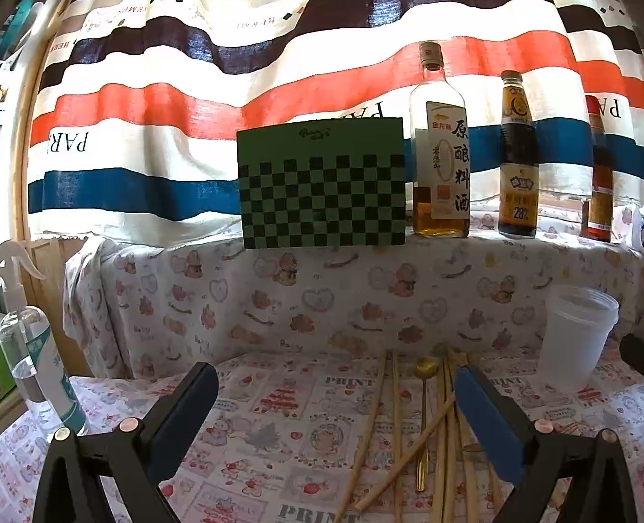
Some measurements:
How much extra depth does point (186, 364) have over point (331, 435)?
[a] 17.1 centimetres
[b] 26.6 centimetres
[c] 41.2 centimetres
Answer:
[a]
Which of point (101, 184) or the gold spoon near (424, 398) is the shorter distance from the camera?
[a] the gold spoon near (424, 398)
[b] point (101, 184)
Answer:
[a]
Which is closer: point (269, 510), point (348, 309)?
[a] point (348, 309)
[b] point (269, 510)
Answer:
[b]
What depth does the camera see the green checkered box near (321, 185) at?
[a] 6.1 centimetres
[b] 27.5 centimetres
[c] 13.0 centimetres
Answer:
[b]
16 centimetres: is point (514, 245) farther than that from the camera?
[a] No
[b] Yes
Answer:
[b]
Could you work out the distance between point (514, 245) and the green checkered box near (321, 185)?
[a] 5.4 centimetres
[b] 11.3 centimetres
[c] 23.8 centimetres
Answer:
[c]
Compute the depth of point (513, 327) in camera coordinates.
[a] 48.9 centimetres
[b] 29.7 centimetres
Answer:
[b]
